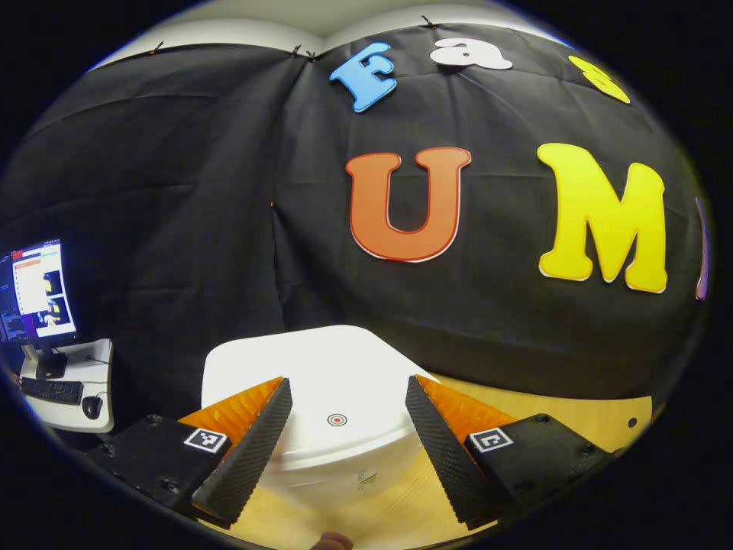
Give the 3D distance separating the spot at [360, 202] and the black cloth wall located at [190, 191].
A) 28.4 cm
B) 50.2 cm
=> B) 50.2 cm
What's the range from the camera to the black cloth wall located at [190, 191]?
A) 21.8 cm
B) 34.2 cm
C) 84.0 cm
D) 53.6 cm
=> D) 53.6 cm
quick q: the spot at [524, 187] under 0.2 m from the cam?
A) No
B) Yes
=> A) No
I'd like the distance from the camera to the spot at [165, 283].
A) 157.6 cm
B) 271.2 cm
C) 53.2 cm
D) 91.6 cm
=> C) 53.2 cm
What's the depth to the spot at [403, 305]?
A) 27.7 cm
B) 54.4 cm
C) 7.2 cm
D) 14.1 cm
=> B) 54.4 cm
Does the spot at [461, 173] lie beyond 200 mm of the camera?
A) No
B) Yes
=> B) Yes
